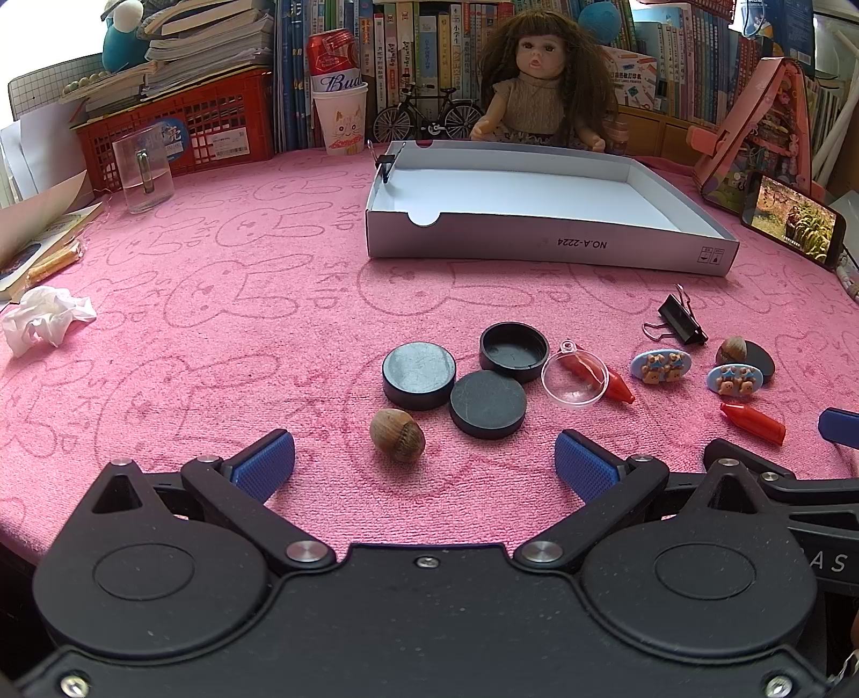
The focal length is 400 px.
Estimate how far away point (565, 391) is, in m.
0.182
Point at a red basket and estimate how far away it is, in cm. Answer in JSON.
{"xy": [172, 125], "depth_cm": 47.8}
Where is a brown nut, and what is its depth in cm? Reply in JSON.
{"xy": [397, 433], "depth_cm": 14.7}
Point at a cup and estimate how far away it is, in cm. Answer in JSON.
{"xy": [341, 123], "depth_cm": 47.9}
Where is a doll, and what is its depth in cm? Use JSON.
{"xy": [540, 86], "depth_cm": 44.3}
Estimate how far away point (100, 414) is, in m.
0.163
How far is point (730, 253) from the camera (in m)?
0.258
